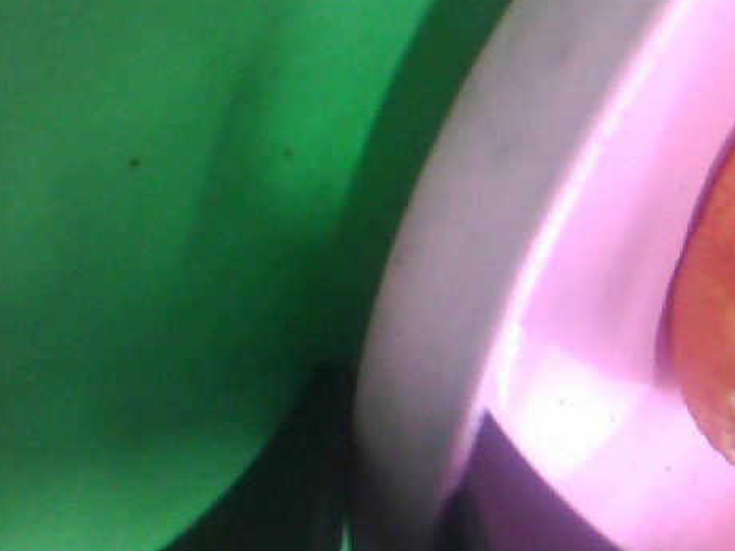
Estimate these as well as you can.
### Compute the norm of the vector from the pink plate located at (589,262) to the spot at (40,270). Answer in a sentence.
The vector from the pink plate located at (589,262) to the spot at (40,270) has a length of 9 cm.

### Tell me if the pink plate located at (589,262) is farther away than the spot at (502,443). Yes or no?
Yes.

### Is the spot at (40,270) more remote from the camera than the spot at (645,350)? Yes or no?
No.

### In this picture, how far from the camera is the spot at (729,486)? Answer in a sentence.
The distance from the camera to the spot at (729,486) is 20 cm.

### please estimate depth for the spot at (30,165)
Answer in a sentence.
The range from the camera to the spot at (30,165) is 8 cm.

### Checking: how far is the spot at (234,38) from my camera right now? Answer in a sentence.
Along the camera's viewing axis, the spot at (234,38) is 8 cm out.

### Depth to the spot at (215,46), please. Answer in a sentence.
Judging by eye, the spot at (215,46) is 8 cm from the camera.

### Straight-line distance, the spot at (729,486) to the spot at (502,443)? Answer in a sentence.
The segment joining the spot at (729,486) and the spot at (502,443) has a length of 13 cm.

